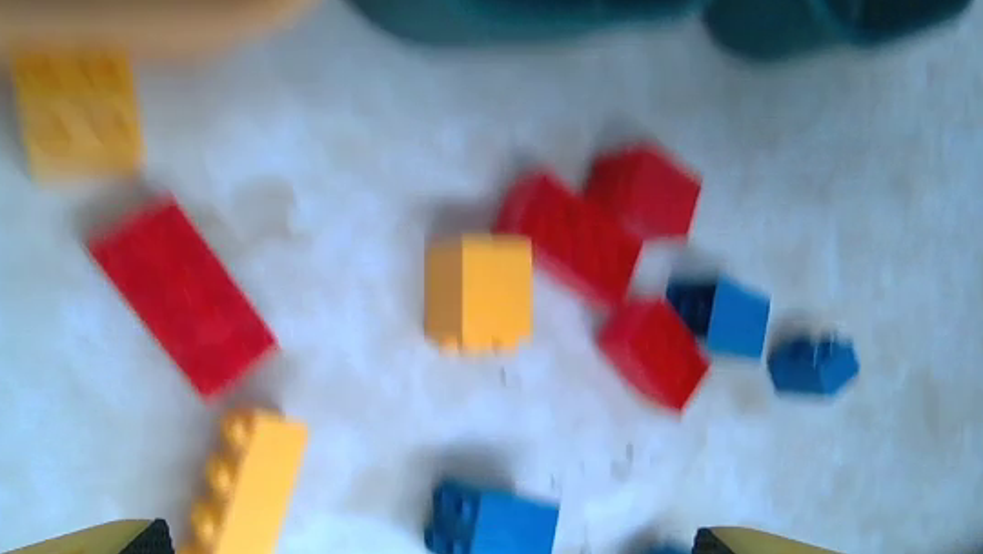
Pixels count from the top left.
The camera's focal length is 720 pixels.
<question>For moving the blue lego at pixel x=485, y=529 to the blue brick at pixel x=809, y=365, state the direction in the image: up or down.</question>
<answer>Up.</answer>
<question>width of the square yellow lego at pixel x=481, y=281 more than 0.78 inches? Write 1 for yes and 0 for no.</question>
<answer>1</answer>
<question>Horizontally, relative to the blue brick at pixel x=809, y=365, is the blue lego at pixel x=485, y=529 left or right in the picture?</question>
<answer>Left.</answer>
